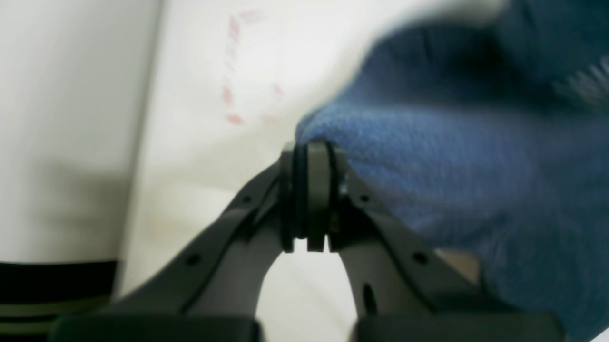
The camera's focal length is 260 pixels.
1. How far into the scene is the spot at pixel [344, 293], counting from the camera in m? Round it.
approx. 0.26 m
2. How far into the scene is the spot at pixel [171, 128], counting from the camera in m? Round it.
approx. 0.44 m
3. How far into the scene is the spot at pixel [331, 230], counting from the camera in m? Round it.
approx. 0.10 m
